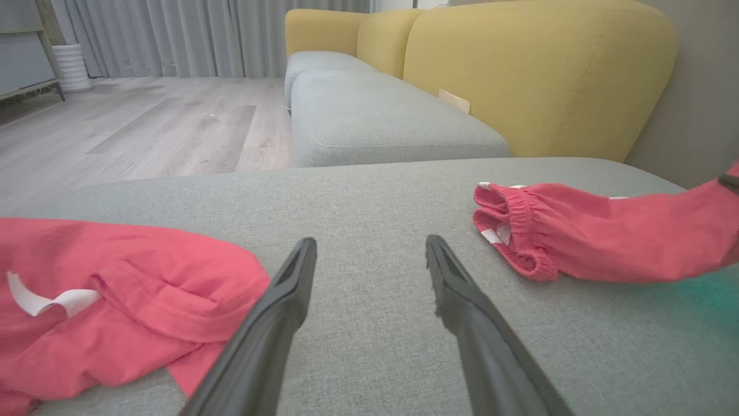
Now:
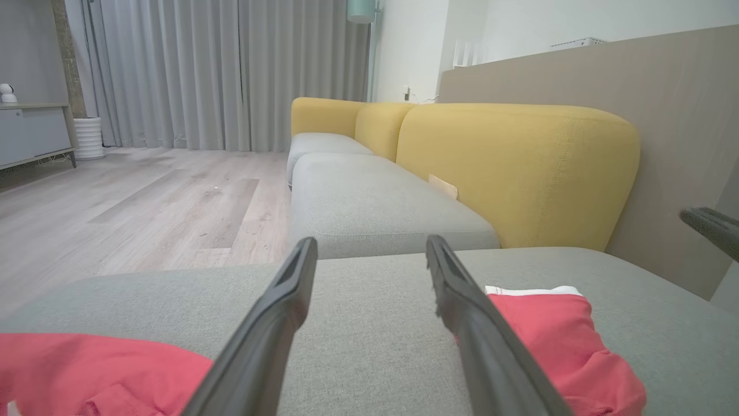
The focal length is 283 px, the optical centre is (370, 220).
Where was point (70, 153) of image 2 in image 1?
[56, 86]
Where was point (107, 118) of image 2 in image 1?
[87, 45]
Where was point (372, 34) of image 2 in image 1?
out of view
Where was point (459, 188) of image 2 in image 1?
[472, 102]
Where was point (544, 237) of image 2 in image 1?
[560, 149]
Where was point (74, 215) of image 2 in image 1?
[71, 147]
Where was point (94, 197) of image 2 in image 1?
[89, 129]
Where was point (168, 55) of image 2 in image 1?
out of view
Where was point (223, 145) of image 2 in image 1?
[215, 71]
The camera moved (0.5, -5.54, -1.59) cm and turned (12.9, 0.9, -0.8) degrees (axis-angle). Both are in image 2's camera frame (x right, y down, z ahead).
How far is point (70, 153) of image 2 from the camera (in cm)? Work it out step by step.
Match in image 1: (56, 86)
Lens distortion: too large to triangulate
Estimated depth: about 213.2 cm
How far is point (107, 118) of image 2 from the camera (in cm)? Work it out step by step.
Match in image 1: (87, 45)
Lens distortion: too large to triangulate
Estimated depth: about 297.6 cm
